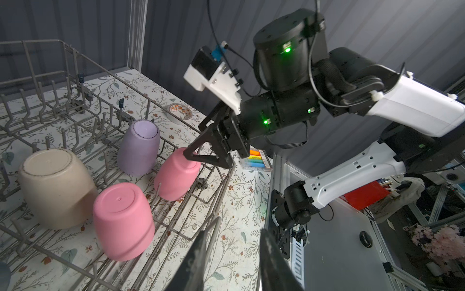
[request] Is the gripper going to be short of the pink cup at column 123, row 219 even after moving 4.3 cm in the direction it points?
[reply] Yep.
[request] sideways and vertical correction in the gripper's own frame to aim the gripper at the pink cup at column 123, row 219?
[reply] 14.3 cm to the left and 9.2 cm down.
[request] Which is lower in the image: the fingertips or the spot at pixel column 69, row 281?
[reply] The spot at pixel column 69, row 281.
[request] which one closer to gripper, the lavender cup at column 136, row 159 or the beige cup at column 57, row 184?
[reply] The beige cup.
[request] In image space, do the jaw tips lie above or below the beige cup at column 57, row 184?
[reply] Below.
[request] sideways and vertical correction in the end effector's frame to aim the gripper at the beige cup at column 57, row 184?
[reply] 22.5 cm to the left and 4.8 cm down.
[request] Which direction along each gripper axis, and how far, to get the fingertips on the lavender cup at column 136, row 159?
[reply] 18.9 cm to the left, 8.1 cm down and 22.2 cm forward.
